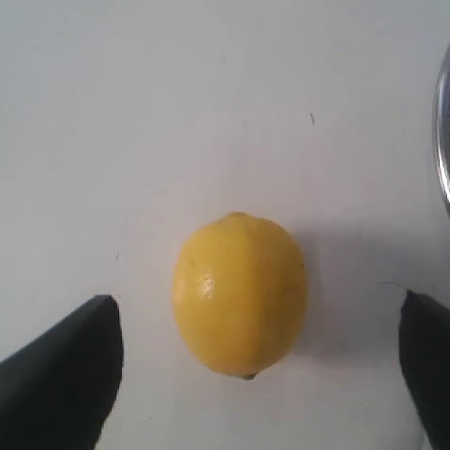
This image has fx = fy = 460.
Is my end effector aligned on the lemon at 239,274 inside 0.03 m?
Yes.
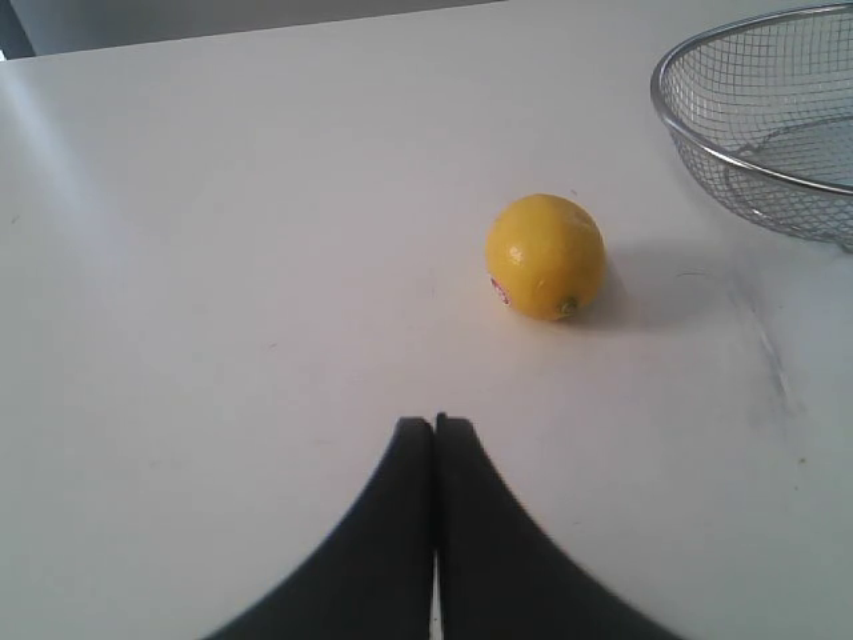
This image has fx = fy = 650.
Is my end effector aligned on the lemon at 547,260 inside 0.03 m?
No.
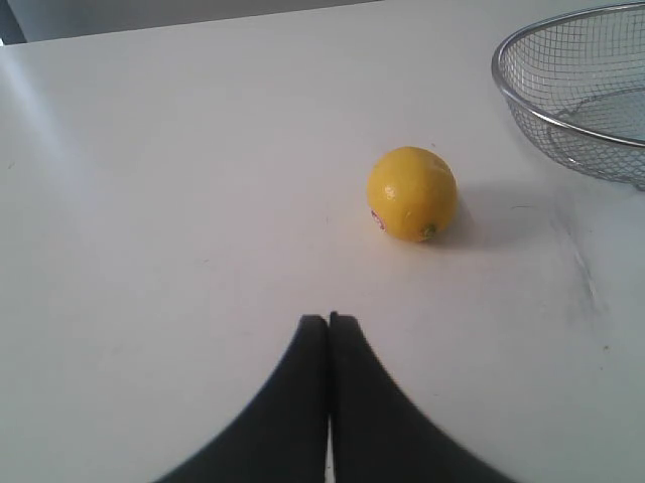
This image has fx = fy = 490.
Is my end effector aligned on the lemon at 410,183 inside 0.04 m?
No.
